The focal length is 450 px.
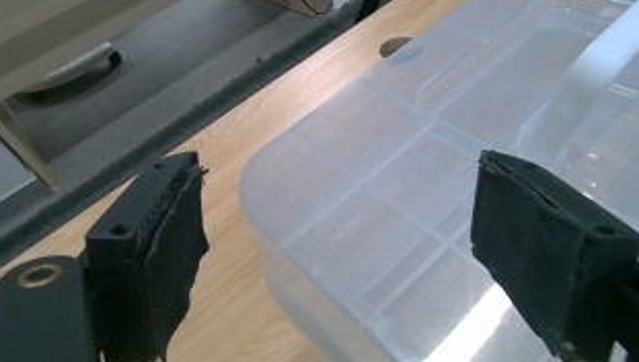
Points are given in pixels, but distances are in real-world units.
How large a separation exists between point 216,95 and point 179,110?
0.137 meters

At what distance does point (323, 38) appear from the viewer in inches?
64.40

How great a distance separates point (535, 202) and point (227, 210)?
0.357 metres

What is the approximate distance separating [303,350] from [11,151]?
4.170 ft

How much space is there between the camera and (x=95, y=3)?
119.6 centimetres

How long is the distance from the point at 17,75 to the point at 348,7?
1.180 meters

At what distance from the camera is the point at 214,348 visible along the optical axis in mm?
334

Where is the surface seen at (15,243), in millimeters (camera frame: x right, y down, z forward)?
(-878, 182, 1240)

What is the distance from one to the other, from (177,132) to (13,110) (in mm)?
821

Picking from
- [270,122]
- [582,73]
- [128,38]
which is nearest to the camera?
[582,73]

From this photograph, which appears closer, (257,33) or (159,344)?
(159,344)

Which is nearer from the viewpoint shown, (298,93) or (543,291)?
(543,291)

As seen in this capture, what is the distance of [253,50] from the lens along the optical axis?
1.667m

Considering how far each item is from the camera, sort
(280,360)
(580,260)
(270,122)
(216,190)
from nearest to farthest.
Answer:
(580,260), (280,360), (216,190), (270,122)

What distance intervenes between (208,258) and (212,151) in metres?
0.133

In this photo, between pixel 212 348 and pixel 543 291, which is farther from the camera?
pixel 212 348

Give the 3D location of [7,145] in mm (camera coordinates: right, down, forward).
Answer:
(-888, -101, 1204)

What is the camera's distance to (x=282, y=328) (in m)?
0.335

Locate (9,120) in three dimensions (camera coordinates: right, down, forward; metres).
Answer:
(-1.019, -0.198, 1.387)

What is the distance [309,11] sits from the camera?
67.90 inches

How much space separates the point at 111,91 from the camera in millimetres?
1659

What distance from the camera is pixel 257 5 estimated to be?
74.35 inches

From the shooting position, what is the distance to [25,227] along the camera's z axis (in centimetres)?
127.2
